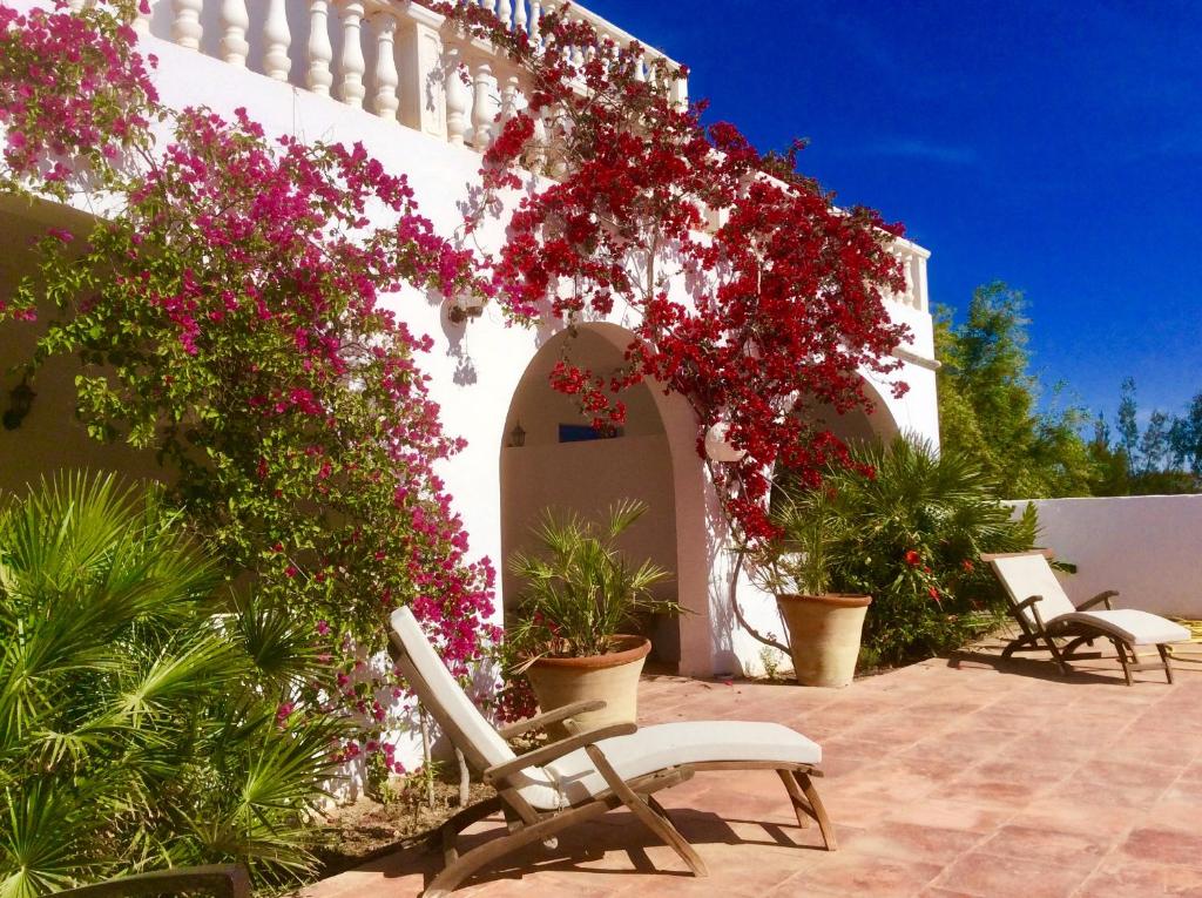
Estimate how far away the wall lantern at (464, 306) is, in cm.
616.2
